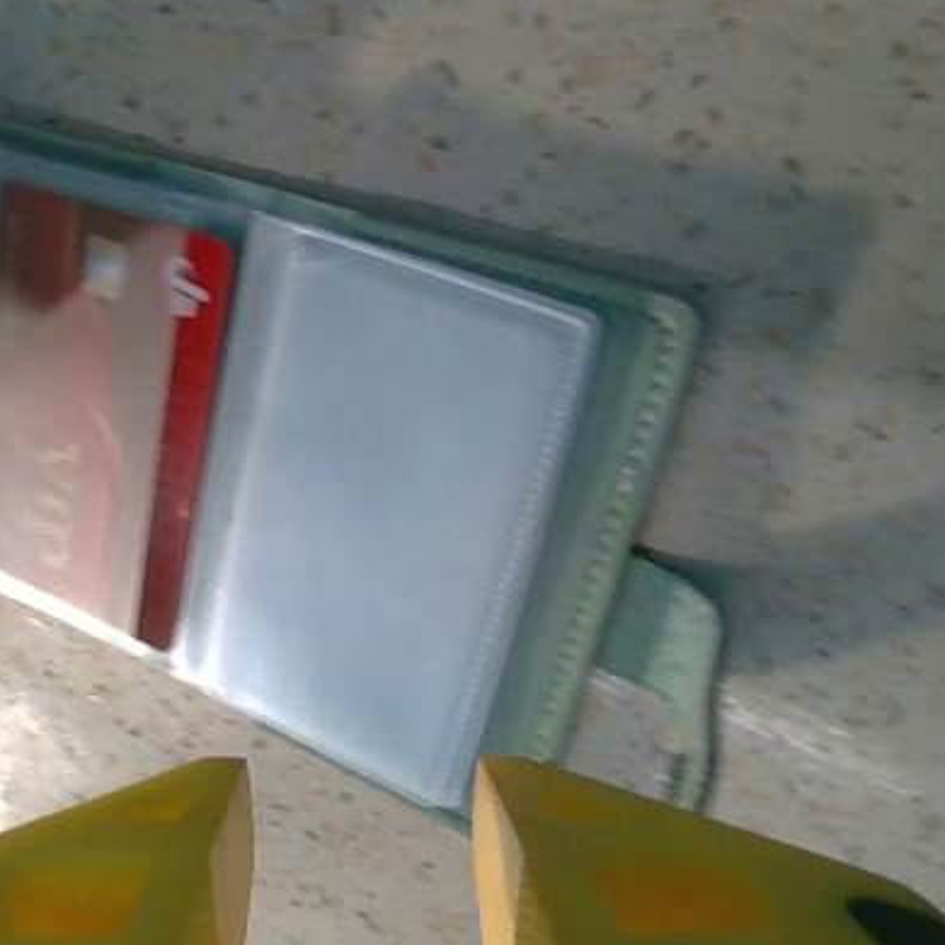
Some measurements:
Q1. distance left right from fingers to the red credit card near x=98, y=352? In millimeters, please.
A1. left 50

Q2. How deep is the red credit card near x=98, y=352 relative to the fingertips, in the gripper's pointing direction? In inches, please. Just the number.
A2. 4.1

